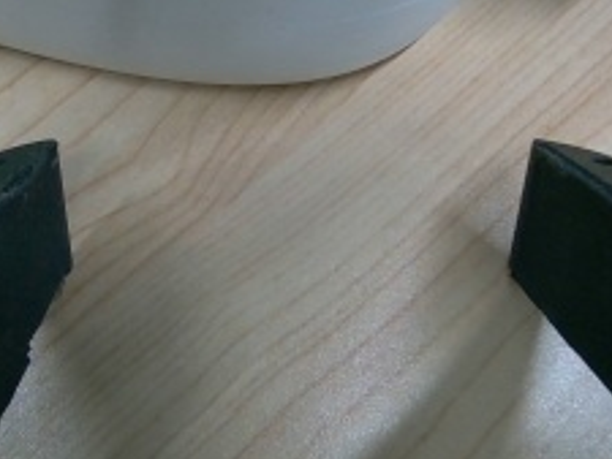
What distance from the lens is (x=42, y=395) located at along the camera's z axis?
0.302 ft

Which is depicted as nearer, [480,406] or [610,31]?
[480,406]

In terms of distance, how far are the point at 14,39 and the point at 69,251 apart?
0.044 m

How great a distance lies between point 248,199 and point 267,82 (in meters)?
0.023

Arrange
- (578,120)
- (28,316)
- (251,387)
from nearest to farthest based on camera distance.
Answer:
(28,316), (251,387), (578,120)

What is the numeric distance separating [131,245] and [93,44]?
0.038 meters

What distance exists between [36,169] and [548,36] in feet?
0.352

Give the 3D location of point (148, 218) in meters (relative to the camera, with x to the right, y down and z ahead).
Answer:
(-0.028, -0.002, 0.104)

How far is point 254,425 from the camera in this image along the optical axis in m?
0.094

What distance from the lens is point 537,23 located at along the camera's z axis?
0.130m

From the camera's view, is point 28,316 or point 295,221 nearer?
point 28,316

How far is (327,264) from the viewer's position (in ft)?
0.344

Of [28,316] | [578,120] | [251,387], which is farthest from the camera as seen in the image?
[578,120]

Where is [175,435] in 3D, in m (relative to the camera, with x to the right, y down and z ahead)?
(-0.021, 0.032, 0.092)

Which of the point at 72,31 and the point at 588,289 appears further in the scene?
the point at 72,31

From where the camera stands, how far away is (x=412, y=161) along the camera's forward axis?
11.4 centimetres

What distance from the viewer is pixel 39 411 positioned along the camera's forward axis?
9.1 cm

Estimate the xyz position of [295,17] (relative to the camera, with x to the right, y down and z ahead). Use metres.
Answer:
(-0.002, -0.035, 0.095)

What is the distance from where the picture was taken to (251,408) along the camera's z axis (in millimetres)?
95

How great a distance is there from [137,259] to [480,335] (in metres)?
0.060

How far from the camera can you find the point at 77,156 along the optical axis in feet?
0.351

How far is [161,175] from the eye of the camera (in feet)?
0.353
